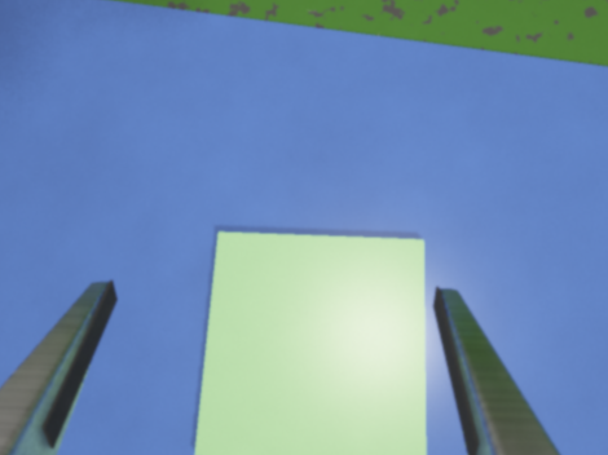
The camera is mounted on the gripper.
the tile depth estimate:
0.21 m.
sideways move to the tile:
0.01 m right.
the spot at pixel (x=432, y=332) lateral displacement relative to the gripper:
0.06 m right.
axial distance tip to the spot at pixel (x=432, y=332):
0.06 m.
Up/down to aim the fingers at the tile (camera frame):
Down.
